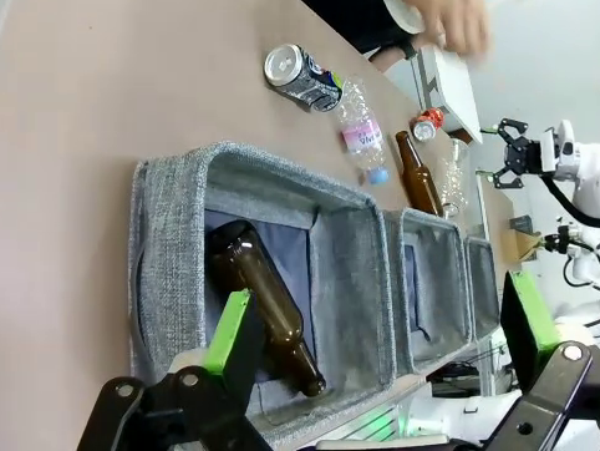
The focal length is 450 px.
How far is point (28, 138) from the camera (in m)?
0.255
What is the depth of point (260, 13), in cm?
54.3
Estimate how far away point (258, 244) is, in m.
0.380
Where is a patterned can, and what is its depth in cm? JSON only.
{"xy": [293, 71], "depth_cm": 49.9}
